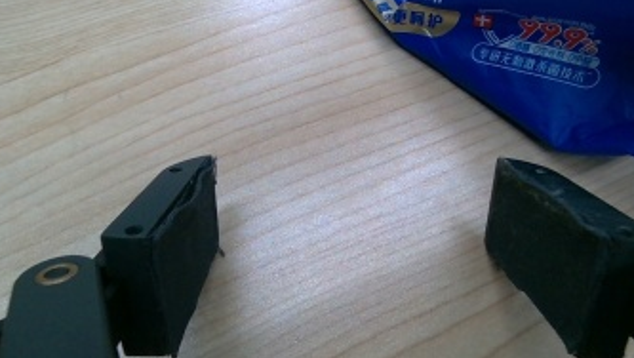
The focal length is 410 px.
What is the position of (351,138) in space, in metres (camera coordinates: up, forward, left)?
(0.012, 0.120, -0.010)

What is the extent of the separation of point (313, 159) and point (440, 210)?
3.7cm

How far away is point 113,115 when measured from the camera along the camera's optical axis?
0.123 metres

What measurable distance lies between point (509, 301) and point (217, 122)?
0.091m

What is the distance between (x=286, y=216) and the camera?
10.8 cm

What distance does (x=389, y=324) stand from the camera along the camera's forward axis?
0.315ft

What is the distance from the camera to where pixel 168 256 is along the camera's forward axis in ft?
0.218

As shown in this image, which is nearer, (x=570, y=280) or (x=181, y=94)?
(x=570, y=280)

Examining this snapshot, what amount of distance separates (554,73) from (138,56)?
0.124 m

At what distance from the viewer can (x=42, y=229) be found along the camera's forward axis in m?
0.106

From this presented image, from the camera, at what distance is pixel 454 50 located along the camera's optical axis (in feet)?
0.402

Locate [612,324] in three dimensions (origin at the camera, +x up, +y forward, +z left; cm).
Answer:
(-2.1, 6.0, -4.3)

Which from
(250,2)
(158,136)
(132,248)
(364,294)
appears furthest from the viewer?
(250,2)

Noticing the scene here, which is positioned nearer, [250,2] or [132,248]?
[132,248]

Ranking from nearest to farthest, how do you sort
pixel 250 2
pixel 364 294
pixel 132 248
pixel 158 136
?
pixel 132 248 < pixel 364 294 < pixel 158 136 < pixel 250 2

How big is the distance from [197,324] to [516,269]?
7.0cm

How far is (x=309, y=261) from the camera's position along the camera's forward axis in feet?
0.336

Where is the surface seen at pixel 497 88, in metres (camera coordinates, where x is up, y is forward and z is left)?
(0.026, 0.118, -0.051)

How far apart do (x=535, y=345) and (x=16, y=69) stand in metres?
0.168

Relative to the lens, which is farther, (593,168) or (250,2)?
(250,2)

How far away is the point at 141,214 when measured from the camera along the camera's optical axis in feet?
0.223

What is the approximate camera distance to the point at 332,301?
9.8 cm

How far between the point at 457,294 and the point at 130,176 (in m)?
0.091
